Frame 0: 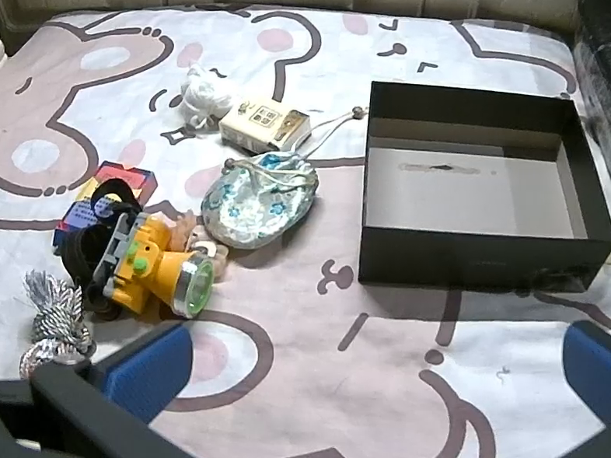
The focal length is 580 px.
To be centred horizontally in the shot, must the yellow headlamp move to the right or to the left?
Right.

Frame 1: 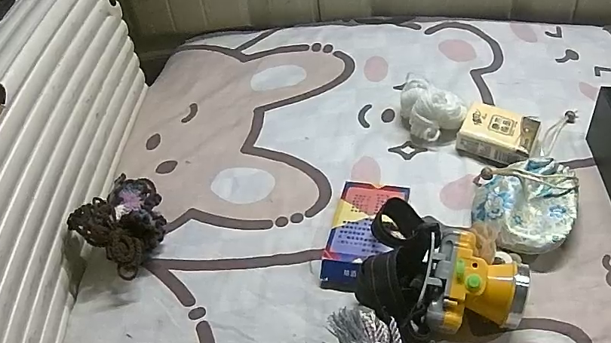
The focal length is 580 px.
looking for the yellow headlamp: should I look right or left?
Right.

